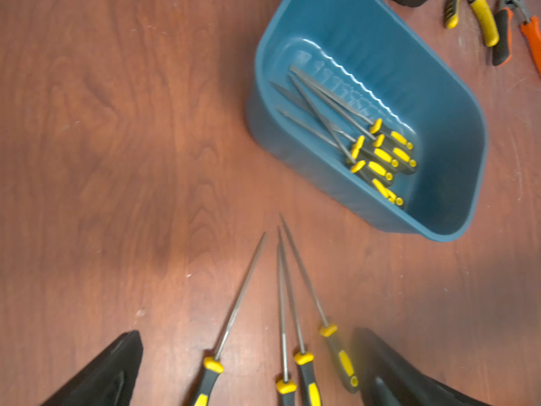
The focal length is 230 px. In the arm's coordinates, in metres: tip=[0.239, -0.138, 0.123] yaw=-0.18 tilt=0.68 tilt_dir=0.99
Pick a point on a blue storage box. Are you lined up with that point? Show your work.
Blue storage box: at (348, 41)
Going straight down, the gripper lands at: (210, 287)
Gap right in the picture ≈ 0.139 m
Gap up in the picture ≈ 0.238 m
Picture right, in the arm's axes = (cos(yaw), sin(yaw)) = (cos(-0.18), sin(-0.18)) = (0.984, -0.179)
Picture up, in the arm's axes = (-sin(yaw), cos(yaw)) = (0.179, 0.984)
Move = gap right · picture right + gap up · picture up = 0.139 · (0.984, -0.179) + 0.238 · (0.179, 0.984) = (0.179, 0.209) m
Target = tip + move = (0.239, -0.138) + (0.179, 0.209) = (0.418, 0.071) m
Distance to move = √(0.179² + 0.209²) = 0.275 m
Lined up (within 0.02 m)? 0.275 ≥ 0.02, so no
